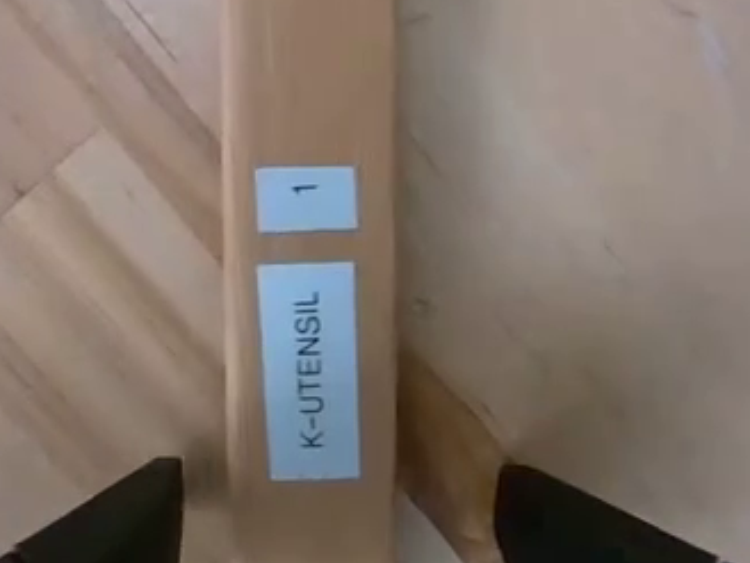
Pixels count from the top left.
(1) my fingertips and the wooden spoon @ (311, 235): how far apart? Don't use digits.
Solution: Two inches.
